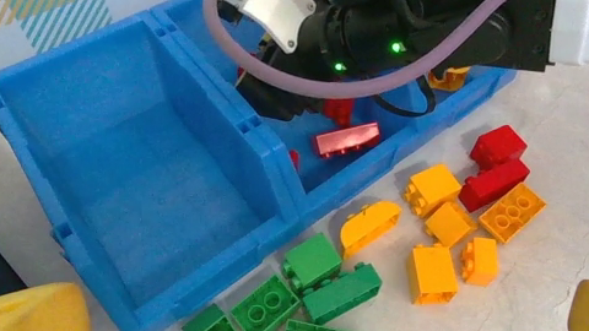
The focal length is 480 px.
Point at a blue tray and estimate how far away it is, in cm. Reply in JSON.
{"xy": [167, 186], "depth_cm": 46.3}
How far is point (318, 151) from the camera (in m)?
0.475
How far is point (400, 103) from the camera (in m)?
0.453
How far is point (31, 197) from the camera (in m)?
0.451
